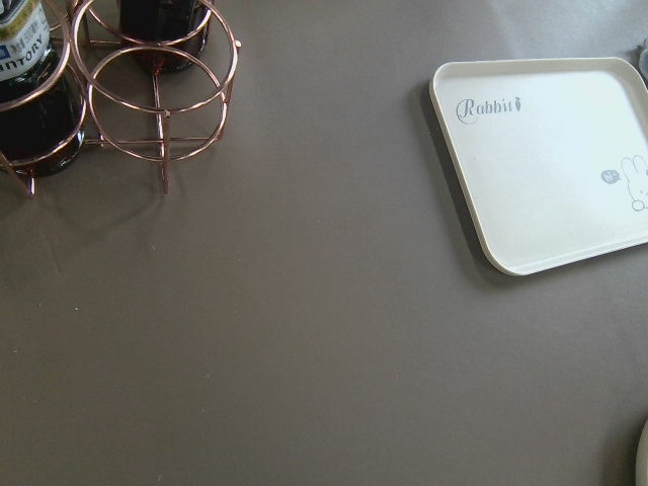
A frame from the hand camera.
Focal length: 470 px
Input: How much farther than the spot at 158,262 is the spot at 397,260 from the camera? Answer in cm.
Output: Around 6.3 centimetres
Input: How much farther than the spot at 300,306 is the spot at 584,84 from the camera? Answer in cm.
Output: Around 18.0 centimetres
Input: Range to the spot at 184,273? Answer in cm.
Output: Around 34.4 centimetres
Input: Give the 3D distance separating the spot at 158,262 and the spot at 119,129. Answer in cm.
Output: Around 10.8 centimetres
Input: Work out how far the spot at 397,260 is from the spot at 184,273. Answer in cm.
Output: Around 17.5 centimetres
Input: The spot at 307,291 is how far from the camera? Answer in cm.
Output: Around 37.1 centimetres
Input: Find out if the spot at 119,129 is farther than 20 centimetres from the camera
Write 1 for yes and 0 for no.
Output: 1
